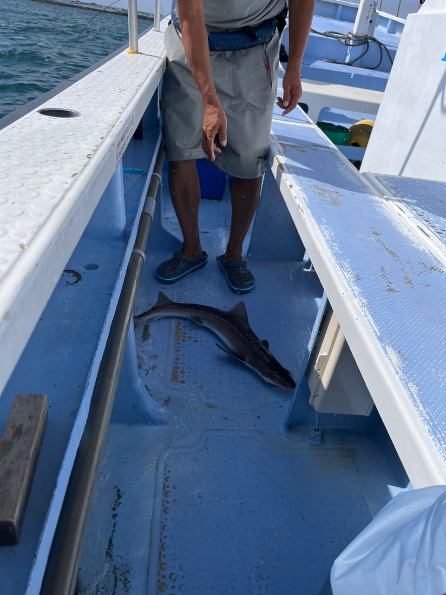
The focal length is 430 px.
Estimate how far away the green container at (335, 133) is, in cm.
489.1
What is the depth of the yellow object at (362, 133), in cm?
490.6
